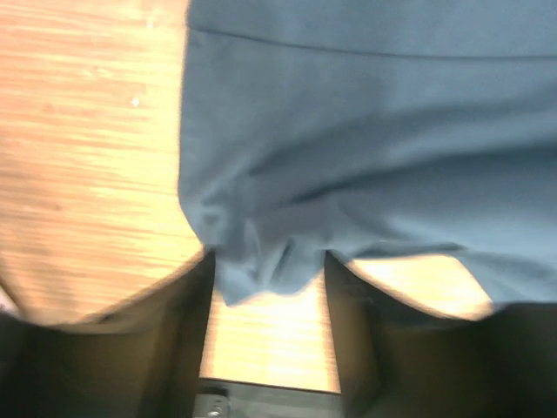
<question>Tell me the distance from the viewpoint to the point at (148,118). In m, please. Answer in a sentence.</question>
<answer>Looking through the camera, the point at (148,118) is about 0.173 metres away.</answer>
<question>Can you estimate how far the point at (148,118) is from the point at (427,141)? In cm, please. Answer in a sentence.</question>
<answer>Measured in 3D, the distance from the point at (427,141) to the point at (148,118) is 13.9 centimetres.</answer>
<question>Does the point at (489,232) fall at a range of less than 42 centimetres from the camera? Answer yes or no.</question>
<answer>yes</answer>
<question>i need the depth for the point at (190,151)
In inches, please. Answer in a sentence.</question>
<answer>The distance between the lens and the point at (190,151) is 7.2 inches.</answer>
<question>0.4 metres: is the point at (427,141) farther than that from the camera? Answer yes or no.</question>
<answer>no</answer>
